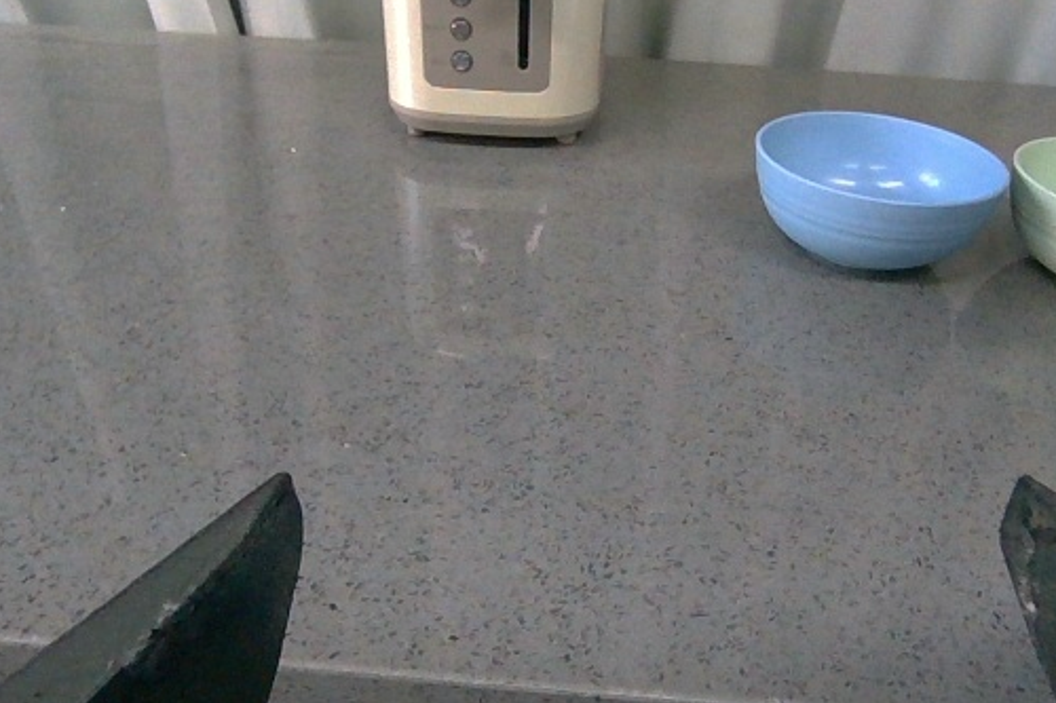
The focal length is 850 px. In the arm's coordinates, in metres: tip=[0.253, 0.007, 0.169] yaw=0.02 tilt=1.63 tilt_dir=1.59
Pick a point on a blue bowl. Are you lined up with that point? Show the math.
Blue bowl: at (854, 205)
Where the gripper would land if it went straight down: below the picture
Gap right in the picture ≈ 0.133 m
Gap up in the picture ≈ 0.307 m
Picture right, in the arm's axes = (cos(yaw), sin(yaw)) = (cos(0.02), sin(0.02)) = (1.000, 0.020)
Picture up, in the arm's axes = (-sin(yaw), cos(yaw)) = (-0.020, 1.000)
Move = gap right × picture right + gap up × picture up = 0.133 × (1.000, 0.020) + 0.307 × (-0.020, 1.000) = (0.127, 0.310) m
Target = tip + move = (0.253, 0.007) + (0.127, 0.310) = (0.380, 0.317) m
Length of the move = √(0.127² + 0.310²) = 0.335 m
Lined up (within 0.02 m)? 0.335 ≥ 0.02, so no
